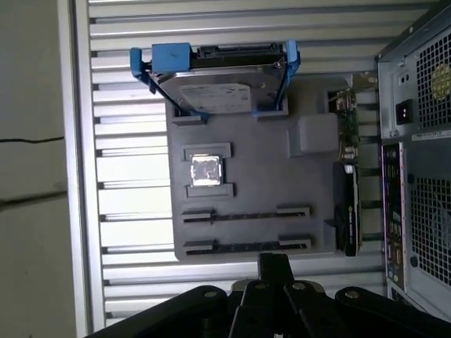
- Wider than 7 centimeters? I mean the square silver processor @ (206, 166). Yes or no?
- no
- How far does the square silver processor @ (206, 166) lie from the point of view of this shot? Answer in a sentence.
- That's 35.2 centimeters.
